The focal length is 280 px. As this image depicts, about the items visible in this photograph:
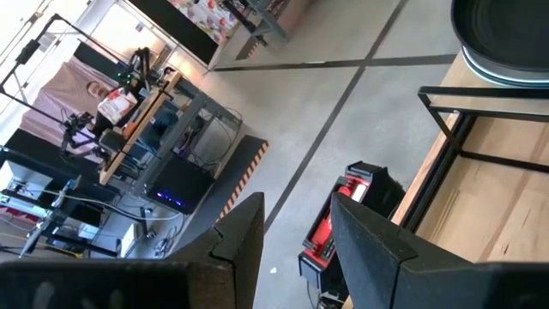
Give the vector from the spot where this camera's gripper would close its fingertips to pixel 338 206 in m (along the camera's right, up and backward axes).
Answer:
(0.011, 0.002, 0.015)

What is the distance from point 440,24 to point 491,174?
189.9 cm

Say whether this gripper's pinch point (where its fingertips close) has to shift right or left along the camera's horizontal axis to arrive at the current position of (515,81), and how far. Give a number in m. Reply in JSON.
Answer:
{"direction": "right", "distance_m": 0.224}

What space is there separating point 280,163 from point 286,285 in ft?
3.16

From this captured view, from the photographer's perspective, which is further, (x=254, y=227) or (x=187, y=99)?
(x=187, y=99)

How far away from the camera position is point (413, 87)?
1748 millimetres

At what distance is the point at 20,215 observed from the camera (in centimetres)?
305.1

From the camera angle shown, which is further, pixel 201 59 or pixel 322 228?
pixel 201 59

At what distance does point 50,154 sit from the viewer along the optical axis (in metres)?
2.86

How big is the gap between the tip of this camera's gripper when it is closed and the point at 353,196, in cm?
106.6

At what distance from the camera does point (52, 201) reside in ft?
9.11

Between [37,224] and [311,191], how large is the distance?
2.76 meters

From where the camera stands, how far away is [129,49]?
429.8 cm

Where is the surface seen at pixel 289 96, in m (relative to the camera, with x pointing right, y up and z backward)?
(0.131, 0.596, -2.759)

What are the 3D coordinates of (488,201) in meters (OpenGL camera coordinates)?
(0.304, -0.064, -0.393)

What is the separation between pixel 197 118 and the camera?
10.721 feet

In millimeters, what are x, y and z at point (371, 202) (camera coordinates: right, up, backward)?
(388, -185, -1126)

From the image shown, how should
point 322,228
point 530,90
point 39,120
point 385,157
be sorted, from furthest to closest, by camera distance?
1. point 39,120
2. point 385,157
3. point 322,228
4. point 530,90

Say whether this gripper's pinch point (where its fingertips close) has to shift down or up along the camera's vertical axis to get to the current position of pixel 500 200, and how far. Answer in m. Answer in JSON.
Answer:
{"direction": "down", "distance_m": 0.042}

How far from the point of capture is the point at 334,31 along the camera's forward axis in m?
2.79

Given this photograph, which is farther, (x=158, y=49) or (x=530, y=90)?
(x=158, y=49)

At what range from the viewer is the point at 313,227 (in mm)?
1179

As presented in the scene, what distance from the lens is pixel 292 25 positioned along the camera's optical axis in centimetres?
365.0

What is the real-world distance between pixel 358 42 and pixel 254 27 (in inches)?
71.40

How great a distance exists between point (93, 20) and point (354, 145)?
13.530 feet

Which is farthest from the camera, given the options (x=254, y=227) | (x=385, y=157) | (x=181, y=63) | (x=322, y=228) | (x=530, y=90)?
(x=181, y=63)

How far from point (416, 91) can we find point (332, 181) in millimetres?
765
